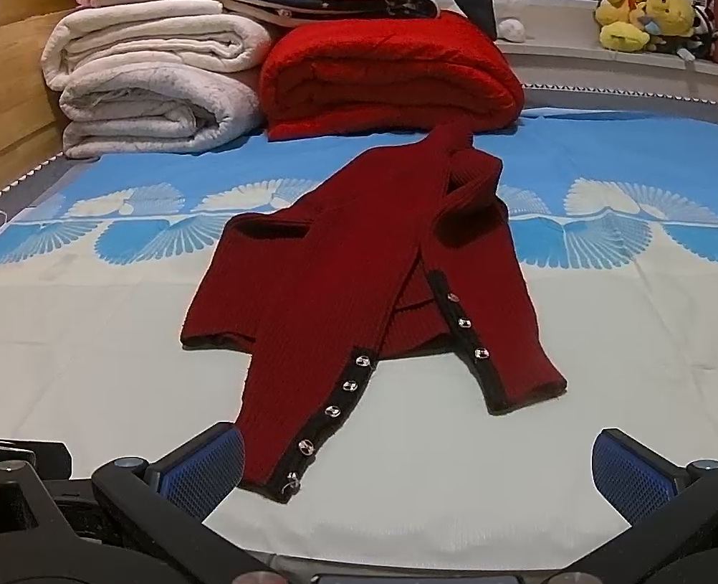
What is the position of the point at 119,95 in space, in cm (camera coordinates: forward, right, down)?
(111.9, -57.5, -46.0)

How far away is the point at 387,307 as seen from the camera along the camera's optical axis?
0.515 metres

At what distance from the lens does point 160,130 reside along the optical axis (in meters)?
1.127

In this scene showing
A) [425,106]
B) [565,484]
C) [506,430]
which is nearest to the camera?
[565,484]

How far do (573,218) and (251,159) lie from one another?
24.91 inches

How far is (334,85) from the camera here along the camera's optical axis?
1.061 m

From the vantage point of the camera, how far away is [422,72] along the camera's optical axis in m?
1.011

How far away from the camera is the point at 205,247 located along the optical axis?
71.9cm

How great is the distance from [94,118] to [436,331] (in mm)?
1088

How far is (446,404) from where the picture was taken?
0.430 metres

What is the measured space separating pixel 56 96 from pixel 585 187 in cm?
129.5

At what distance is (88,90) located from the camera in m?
1.108

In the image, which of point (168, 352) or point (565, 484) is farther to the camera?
point (168, 352)

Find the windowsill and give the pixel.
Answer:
[564, 36]

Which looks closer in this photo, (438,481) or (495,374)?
(438,481)

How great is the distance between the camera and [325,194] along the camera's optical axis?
2.434 feet

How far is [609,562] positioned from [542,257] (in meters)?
0.593

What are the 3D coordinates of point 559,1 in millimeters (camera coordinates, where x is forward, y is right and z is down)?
(1962, 829, -1272)
